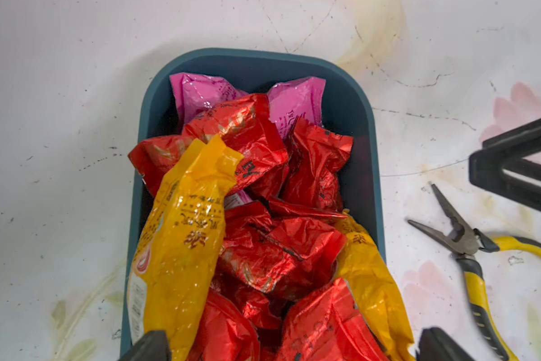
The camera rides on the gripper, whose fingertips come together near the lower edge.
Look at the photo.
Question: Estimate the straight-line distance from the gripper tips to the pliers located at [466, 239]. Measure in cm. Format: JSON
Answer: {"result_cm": 24.8}

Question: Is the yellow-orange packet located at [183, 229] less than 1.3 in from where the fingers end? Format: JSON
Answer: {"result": false}

